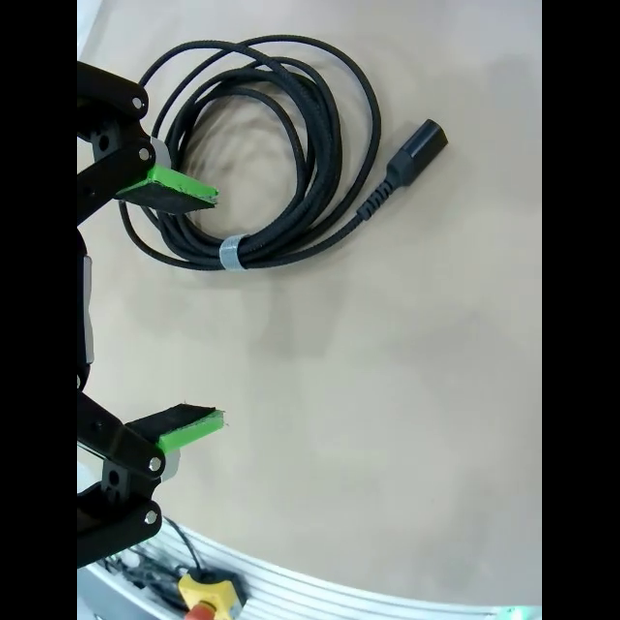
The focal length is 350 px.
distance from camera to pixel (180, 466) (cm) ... 22.7
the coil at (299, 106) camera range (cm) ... 15.2
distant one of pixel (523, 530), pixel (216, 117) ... pixel (216, 117)
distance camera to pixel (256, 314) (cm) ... 19.1
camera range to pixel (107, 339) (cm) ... 24.5
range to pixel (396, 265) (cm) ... 16.1
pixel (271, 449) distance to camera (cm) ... 19.6
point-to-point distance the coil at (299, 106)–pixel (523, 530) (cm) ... 25.8
